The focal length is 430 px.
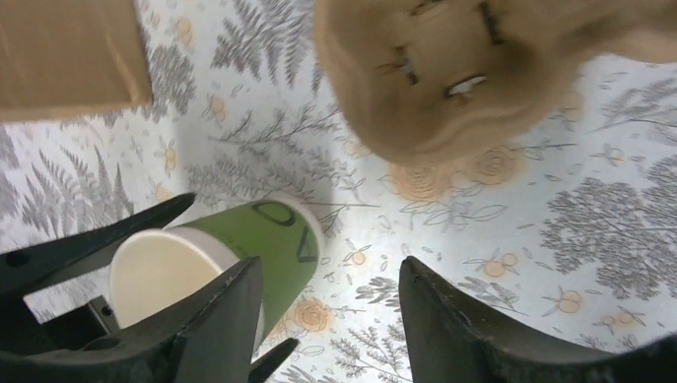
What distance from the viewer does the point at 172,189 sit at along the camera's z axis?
344mm

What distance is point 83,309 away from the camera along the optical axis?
0.230 meters

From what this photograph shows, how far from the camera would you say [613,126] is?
22.8cm

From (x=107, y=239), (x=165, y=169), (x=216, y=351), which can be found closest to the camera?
(x=216, y=351)

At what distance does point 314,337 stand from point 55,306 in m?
0.301

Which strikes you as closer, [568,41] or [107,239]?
[568,41]

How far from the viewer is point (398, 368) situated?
307mm

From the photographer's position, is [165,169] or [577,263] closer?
[577,263]

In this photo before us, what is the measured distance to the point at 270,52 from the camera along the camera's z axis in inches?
11.34

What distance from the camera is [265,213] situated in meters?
0.253

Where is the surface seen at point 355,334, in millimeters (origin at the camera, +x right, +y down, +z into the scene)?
(12, 107, 313)

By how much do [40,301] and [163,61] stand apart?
31.2 centimetres

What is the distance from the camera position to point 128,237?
0.660 ft

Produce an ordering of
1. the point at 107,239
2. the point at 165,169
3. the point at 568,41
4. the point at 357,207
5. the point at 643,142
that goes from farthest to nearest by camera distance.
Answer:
the point at 165,169 > the point at 357,207 > the point at 643,142 > the point at 107,239 > the point at 568,41

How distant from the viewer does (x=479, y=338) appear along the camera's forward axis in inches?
2.95

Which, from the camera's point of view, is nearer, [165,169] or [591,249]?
[591,249]

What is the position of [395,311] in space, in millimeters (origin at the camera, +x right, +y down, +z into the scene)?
(40, 85, 297)

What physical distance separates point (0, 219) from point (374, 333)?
0.408 meters

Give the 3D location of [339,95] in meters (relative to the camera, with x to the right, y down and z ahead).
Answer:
(0.000, -0.046, 0.209)

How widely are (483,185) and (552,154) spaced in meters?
0.041

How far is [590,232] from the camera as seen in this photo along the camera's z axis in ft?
0.798

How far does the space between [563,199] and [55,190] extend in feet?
1.387

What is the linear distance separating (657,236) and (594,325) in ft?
0.206
